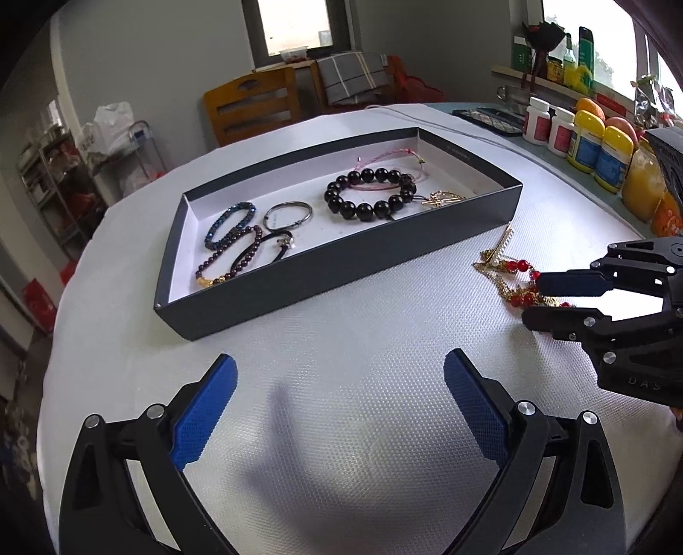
Find the distance between pixel (440, 270) and the camera. Use cm. A rough figure will do.
18 cm.
At what distance from the camera does pixel (162, 108) appear? Use cm. A rough figure will do.
76 cm.
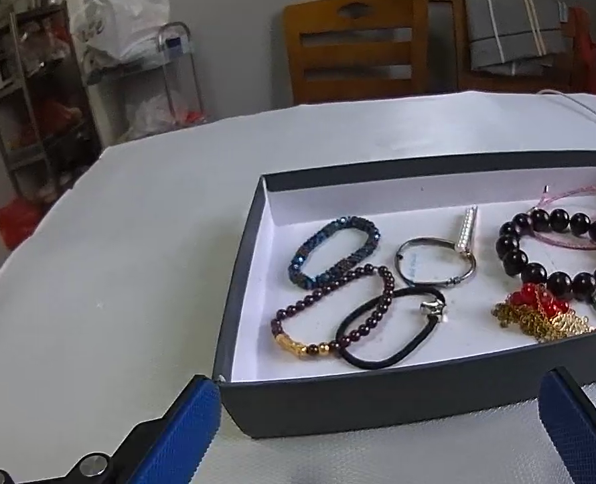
Find the distance between pixel (404, 408) and the camera. Use cm. A rough figure will do.
14 cm.
At what distance from the camera does pixel (532, 287) appear? Use cm. A rough figure will do.
18 cm.
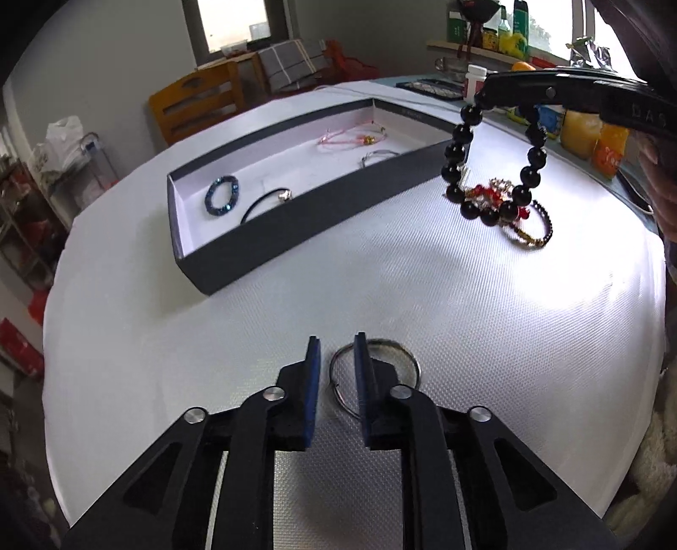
Find the distance between pixel (282, 364) and the camera. Use cm. A rough figure will do.
14 cm.
At what distance from the camera does pixel (361, 177) appear? Use cm. A rough figure will do.
18 cm.
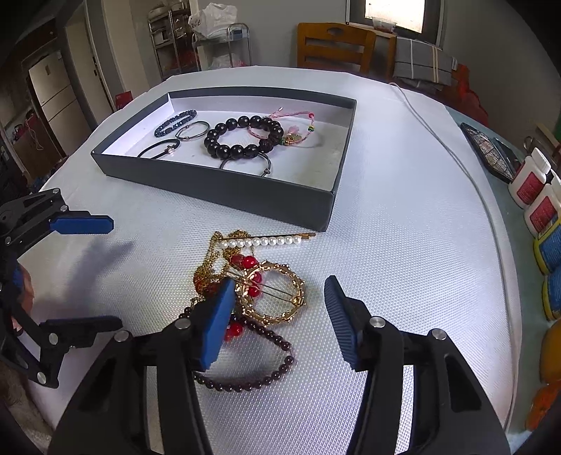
Find the distance between pixel (312, 134) and the camera. Use cm. A rough figure will do.
23 cm.
At what distance from the camera does pixel (372, 236) appear? Use cm. A rough figure will do.
15 cm.
